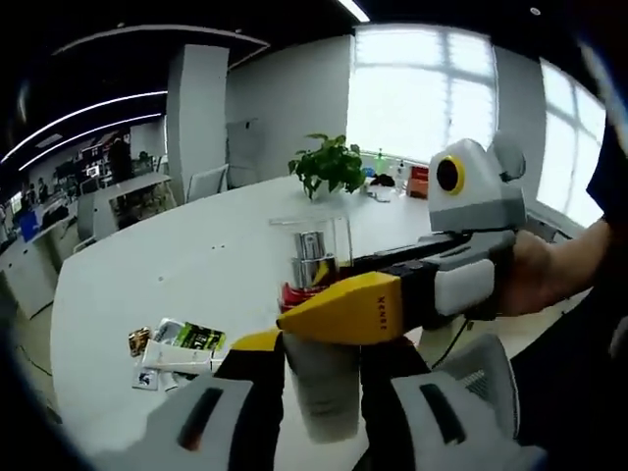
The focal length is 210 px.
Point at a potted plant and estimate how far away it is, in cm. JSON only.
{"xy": [335, 164], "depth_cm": 91.5}
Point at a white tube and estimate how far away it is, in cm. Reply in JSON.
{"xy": [162, 357], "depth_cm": 23.5}
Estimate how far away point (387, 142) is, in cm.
215.3
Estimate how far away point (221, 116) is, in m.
2.424
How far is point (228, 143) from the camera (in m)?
3.383
